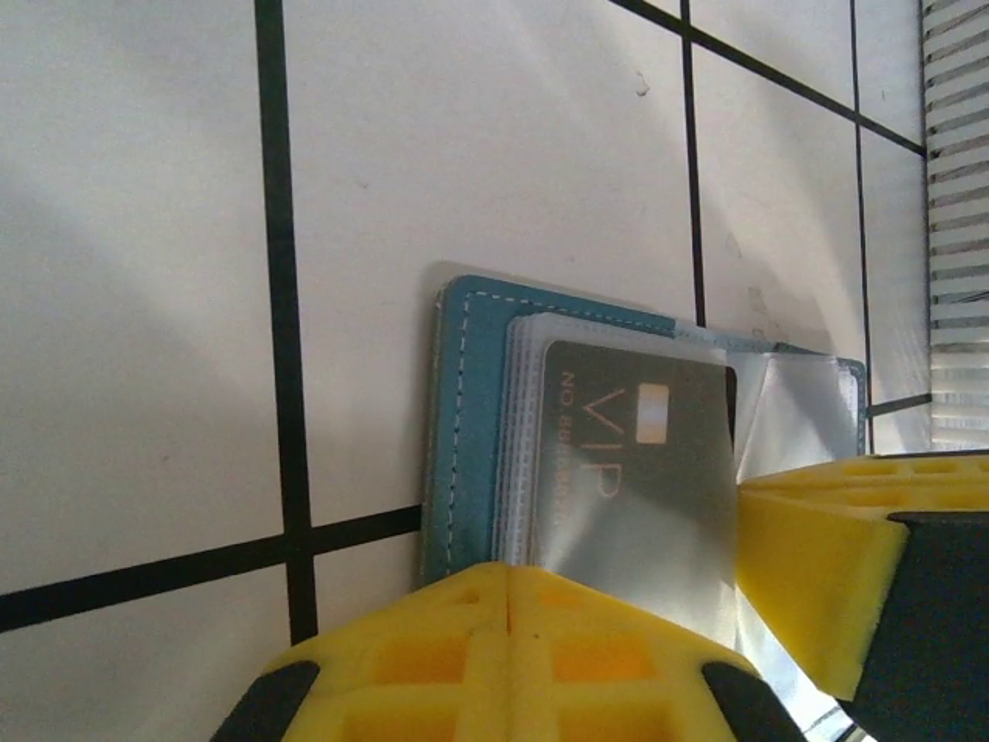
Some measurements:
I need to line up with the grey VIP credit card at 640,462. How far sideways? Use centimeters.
2.6 centimeters to the right or so.
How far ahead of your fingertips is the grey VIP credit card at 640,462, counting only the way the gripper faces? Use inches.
Approx. 1.0 inches.
